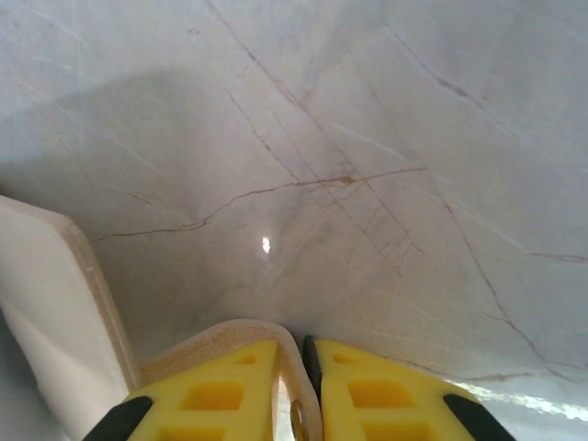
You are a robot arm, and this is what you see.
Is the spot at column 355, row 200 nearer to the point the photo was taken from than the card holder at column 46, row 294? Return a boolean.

True

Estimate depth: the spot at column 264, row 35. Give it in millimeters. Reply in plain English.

The distance between the lens and the spot at column 264, row 35 is 63 mm.

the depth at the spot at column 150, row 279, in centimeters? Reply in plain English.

The distance between the lens and the spot at column 150, row 279 is 10.1 cm.

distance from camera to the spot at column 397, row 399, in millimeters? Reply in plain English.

The spot at column 397, row 399 sits 69 mm from the camera.

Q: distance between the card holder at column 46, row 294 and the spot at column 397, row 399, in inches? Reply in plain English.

The Euclidean distance from the card holder at column 46, row 294 to the spot at column 397, row 399 measures 3.4 in.

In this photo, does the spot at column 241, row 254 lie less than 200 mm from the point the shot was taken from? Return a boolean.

True

